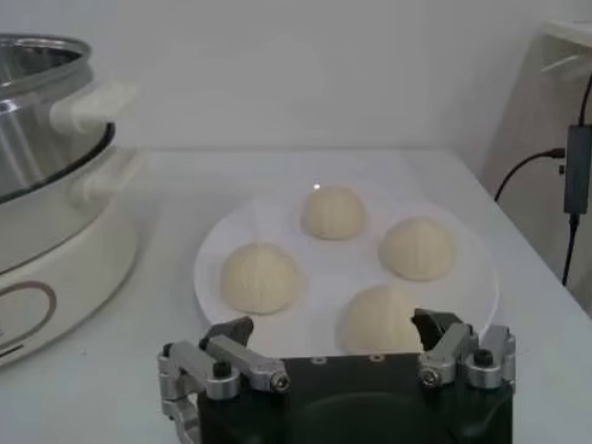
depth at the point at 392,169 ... 66 cm
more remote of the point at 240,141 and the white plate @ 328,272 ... The point at 240,141
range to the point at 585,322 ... 38 cm
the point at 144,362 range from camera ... 34 cm
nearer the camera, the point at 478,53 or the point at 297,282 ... The point at 297,282
